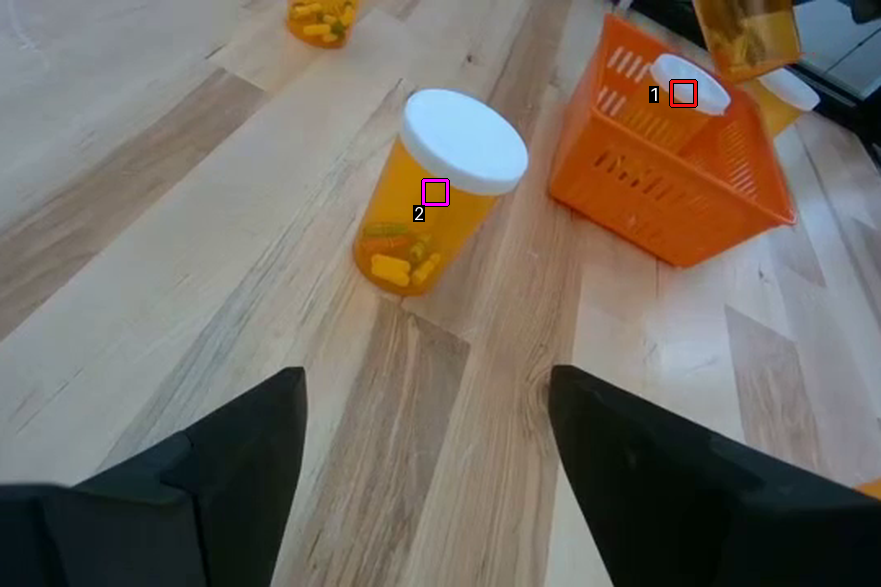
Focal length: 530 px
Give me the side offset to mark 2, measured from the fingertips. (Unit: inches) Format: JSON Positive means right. {"right_in": 0.2}
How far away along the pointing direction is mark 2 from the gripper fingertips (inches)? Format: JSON {"value_in": 3.0}
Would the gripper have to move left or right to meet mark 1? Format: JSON {"value": "right"}
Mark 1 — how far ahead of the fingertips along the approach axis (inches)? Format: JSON {"value_in": 8.0}
